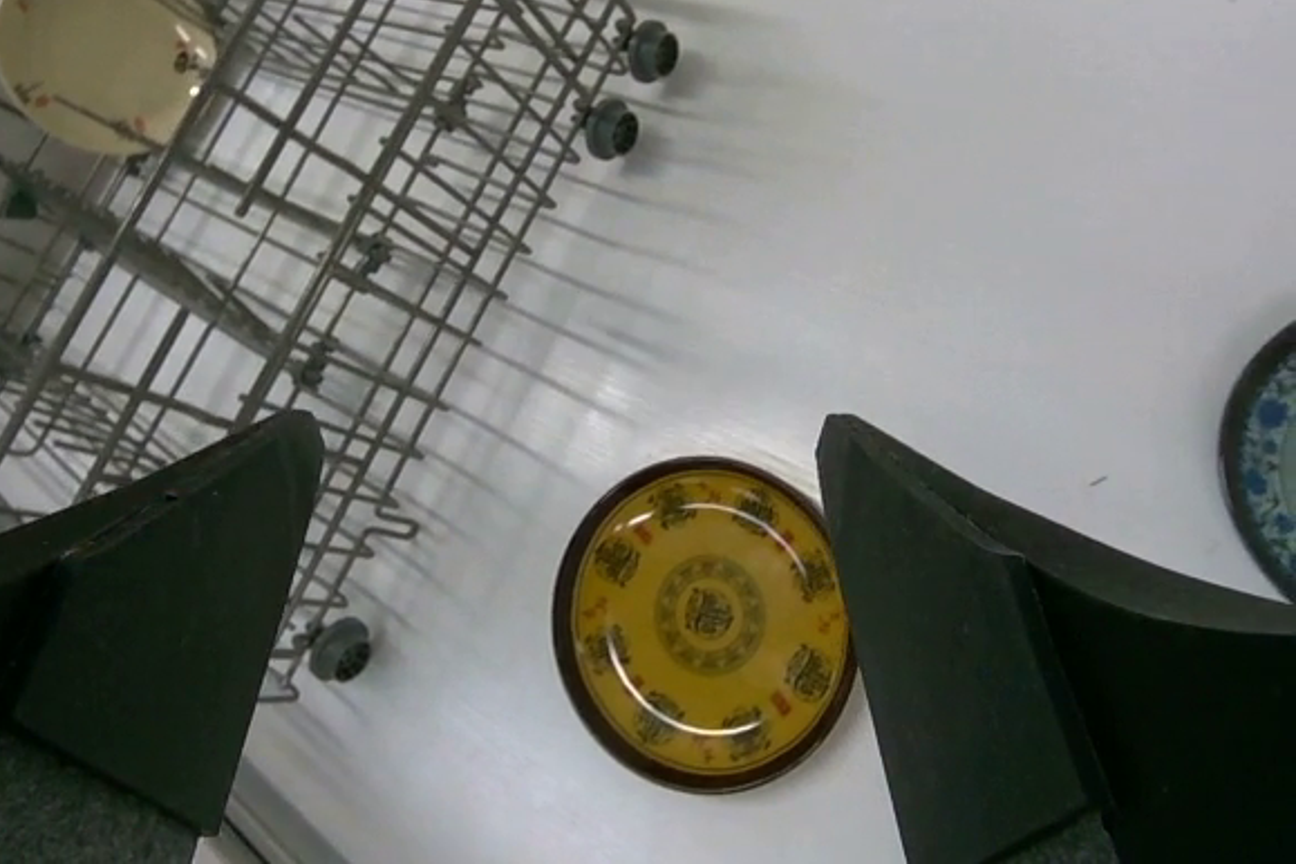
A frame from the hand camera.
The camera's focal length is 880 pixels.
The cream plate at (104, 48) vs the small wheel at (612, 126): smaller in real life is the small wheel.
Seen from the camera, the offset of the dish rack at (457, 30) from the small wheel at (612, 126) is 0.070 m to the left, 0.019 m up and 0.107 m back.
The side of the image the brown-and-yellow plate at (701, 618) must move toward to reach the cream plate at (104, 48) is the left.
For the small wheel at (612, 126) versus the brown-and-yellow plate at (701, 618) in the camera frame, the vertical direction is up.
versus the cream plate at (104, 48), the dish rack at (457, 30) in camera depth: closer
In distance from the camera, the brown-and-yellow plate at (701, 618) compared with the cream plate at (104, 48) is closer.
